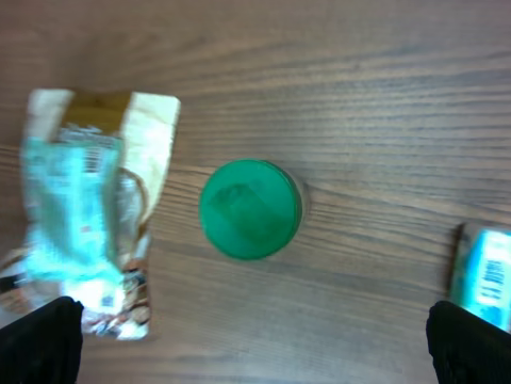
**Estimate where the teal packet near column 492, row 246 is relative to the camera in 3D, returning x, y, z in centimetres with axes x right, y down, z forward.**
[14.6, 3.6, 21.9]

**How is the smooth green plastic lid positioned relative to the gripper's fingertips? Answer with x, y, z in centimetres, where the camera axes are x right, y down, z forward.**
[-0.8, -2.9, 12.6]

